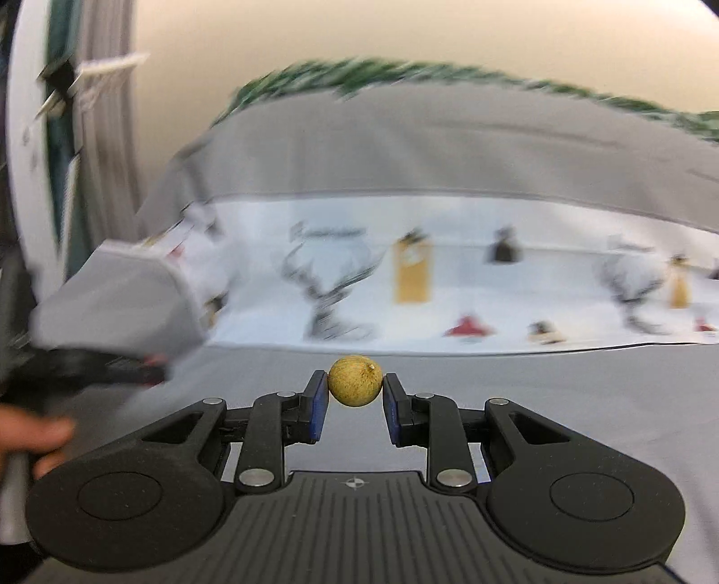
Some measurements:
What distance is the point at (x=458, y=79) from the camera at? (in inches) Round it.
22 in
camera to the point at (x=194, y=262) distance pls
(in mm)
533 mm
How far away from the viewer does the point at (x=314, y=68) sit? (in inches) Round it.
25 in
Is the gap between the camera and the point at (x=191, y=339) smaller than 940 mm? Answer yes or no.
Yes
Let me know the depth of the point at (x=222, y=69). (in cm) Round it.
69 cm
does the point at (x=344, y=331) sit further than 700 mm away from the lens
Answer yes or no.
No
